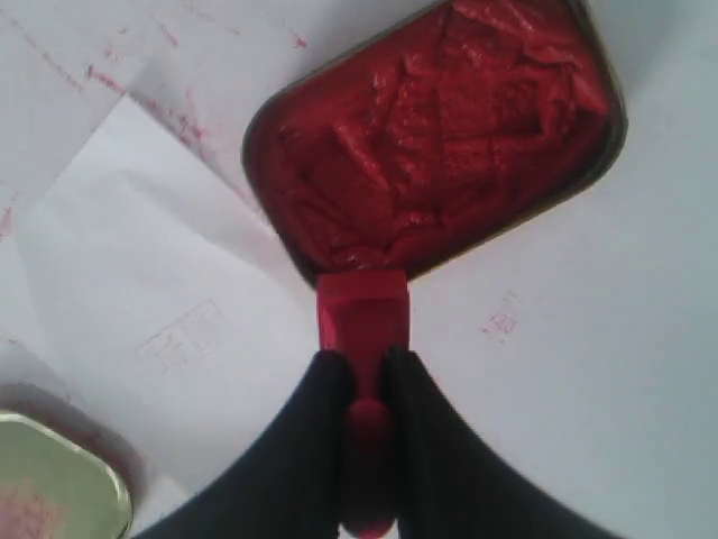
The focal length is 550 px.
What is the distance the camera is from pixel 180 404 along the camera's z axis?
0.789 feet

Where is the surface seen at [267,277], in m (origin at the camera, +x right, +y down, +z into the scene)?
(-0.038, 0.014, 0.232)

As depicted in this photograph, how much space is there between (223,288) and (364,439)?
5.76 inches

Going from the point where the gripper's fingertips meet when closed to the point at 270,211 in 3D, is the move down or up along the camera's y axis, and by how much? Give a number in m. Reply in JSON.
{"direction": "up", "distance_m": 0.044}

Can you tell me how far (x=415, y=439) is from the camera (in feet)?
0.27

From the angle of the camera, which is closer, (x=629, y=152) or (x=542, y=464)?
(x=629, y=152)

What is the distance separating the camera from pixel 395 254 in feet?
0.71

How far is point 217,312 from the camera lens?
233 millimetres

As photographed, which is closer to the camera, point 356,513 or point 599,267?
point 356,513

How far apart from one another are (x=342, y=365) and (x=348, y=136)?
123mm

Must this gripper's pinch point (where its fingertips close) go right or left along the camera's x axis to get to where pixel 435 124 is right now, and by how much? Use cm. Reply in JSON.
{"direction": "right", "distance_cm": 2.8}

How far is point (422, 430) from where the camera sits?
8.4cm

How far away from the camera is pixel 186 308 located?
9.15 inches

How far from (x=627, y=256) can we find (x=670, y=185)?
0.03m

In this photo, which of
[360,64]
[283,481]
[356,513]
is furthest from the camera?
[360,64]

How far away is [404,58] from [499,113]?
0.137 ft

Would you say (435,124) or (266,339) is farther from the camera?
(266,339)

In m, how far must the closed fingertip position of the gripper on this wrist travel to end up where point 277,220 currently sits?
0.11

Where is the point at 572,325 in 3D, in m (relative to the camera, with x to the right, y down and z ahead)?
(0.092, 0.035, 0.238)

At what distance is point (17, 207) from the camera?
221 mm

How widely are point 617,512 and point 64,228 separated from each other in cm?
26.9

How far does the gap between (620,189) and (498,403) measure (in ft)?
0.34

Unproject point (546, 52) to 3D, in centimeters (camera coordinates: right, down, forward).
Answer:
(6.9, -7.0, 20.3)

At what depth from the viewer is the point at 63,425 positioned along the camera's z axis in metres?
0.24

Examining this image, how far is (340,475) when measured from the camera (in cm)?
9.9

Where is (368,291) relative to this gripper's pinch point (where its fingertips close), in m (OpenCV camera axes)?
(0.001, -0.021, 0.003)

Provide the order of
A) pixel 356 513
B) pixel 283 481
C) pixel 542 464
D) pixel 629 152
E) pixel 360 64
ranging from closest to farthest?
pixel 283 481
pixel 356 513
pixel 360 64
pixel 629 152
pixel 542 464
